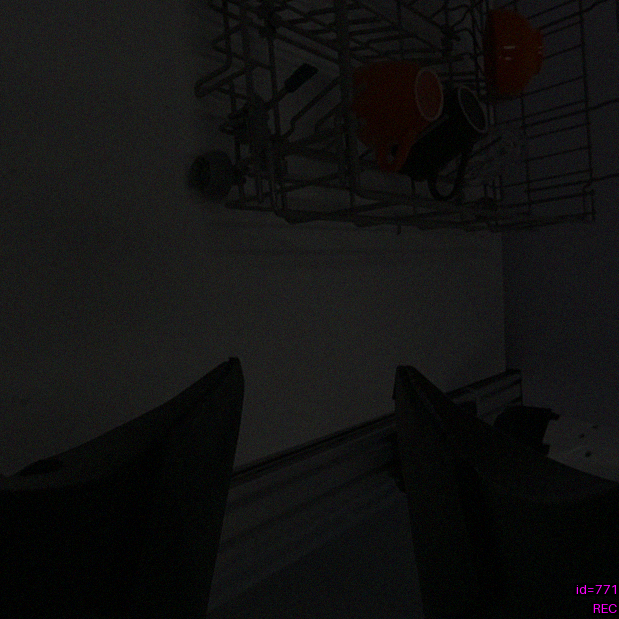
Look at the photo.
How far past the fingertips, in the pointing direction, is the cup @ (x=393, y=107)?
Approx. 10.6in

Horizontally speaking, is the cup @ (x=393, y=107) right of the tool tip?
Yes

